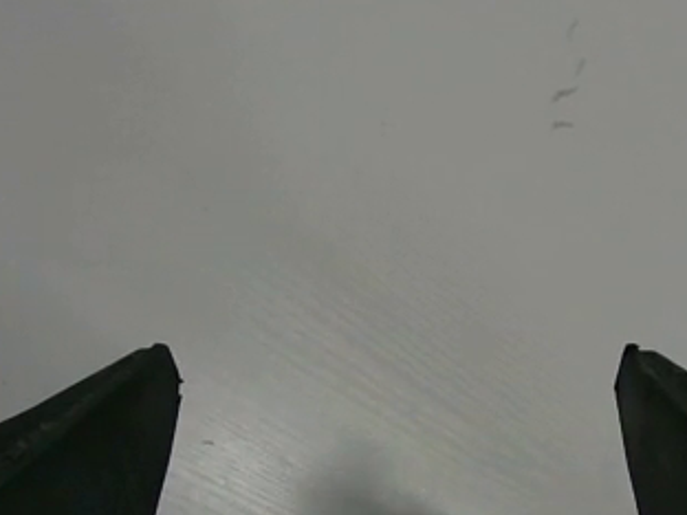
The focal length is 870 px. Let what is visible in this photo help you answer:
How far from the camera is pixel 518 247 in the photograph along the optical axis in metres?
0.42

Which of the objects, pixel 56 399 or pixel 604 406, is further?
pixel 604 406

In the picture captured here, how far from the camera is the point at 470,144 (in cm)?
41.6

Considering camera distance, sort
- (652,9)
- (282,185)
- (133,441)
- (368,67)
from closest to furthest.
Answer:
(133,441), (282,185), (368,67), (652,9)

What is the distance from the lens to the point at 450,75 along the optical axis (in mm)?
418

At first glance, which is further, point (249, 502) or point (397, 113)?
point (397, 113)

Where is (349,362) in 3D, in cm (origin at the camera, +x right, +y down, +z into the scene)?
(0.3, 4.5, 37.5)

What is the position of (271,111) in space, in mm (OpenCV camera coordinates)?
(-30, -64, 382)

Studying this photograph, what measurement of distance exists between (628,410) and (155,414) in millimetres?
77

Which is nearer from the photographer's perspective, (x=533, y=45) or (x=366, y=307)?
(x=366, y=307)

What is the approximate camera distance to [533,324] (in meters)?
0.41

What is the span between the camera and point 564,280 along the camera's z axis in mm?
423

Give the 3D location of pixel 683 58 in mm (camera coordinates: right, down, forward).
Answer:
(196, -115, 478)

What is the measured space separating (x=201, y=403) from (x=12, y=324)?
0.250 ft

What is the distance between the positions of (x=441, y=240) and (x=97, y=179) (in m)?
0.15

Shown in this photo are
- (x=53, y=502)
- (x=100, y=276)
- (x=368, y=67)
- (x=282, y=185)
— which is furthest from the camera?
(x=368, y=67)

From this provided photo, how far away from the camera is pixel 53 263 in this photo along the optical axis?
1.116 feet

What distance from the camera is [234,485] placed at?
1.147 feet

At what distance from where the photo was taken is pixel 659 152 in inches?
18.10

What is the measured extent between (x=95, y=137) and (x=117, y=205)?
2.9 cm

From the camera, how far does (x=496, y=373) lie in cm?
40.0

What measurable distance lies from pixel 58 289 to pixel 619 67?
0.31m

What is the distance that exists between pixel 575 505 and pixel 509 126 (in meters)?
0.19
